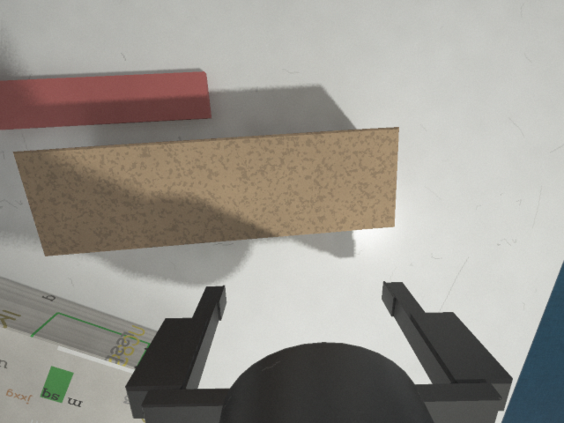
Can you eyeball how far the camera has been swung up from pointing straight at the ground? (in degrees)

Approximately 16°.

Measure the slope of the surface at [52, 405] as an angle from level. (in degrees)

Approximately 0°.

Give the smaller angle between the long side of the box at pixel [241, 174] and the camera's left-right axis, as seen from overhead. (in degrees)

Approximately 4°.

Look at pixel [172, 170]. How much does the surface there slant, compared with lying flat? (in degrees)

Approximately 0°.

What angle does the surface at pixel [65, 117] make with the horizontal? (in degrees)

Approximately 0°.

